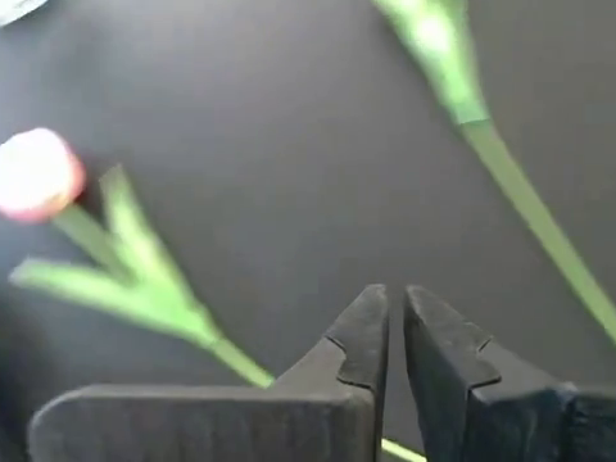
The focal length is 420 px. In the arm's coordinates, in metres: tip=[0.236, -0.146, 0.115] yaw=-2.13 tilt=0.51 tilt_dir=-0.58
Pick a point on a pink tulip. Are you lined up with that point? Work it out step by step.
Pink tulip: pixel (31, 177)
Going straight down, the gripper lands at: (378, 305)
Offset right in the image ≈ -0.186 m
Offset up in the image ≈ 0.069 m
Image right, in the arm's axes = (cos(yaw), sin(yaw)) = (cos(-2.13), sin(-2.13)) = (-0.531, -0.848)
Image up, in the arm's axes = (-sin(yaw), cos(yaw)) = (0.848, -0.531)
Move = offset right × image right + offset up × image up = -0.186 × (-0.531, -0.848) + 0.069 × (0.848, -0.531) = (0.157, 0.121) m
Target = tip + move = (0.236, -0.146) + (0.157, 0.121) = (0.393, -0.025) m
Length of the move = √(0.157² + 0.121²) = 0.198 m
Lined up (within 0.02 m)? 0.198 ≥ 0.02, so no
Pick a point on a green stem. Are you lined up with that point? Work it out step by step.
Green stem: pixel (77, 223)
Going straight down, the gripper lands at: (378, 305)
Offset right in the image ≈ -0.171 m
Offset up in the image ≈ 0.047 m
Image right, in the arm's axes = (cos(yaw), sin(yaw)) = (cos(-2.13), sin(-2.13)) = (-0.531, -0.848)
Image up, in the arm's axes = (-sin(yaw), cos(yaw)) = (0.848, -0.531)
Move = offset right × image right + offset up × image up = -0.171 × (-0.531, -0.848) + 0.047 × (0.848, -0.531) = (0.131, 0.120) m
Target = tip + move = (0.236, -0.146) + (0.131, 0.120) = (0.367, -0.026) m
Length of the move = √(0.131² + 0.120²) = 0.178 m
Lined up (within 0.02 m)? 0.178 ≥ 0.02, so no
